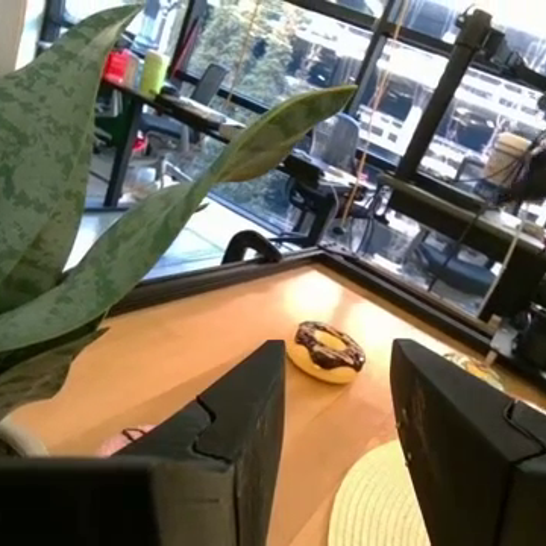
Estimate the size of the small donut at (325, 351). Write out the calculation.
Real size: about 7.3 cm
Edges: (294, 338), (359, 370)
Apparent size = sqrt((359 - 294)^2 + (370 - 338)^2) = 72 px
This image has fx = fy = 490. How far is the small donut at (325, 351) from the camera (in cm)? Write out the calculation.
Depth = focal length * real size / apparent size = 490 * 7.3 / 72 = 49.7 cm
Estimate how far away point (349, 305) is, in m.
0.71
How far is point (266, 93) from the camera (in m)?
4.16
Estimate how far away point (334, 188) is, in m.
2.40
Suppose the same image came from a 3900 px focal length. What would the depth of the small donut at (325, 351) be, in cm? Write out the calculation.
Depth = focal length * real size / apparent size = 3900 * 7.3 / 72 = 395.4 cm
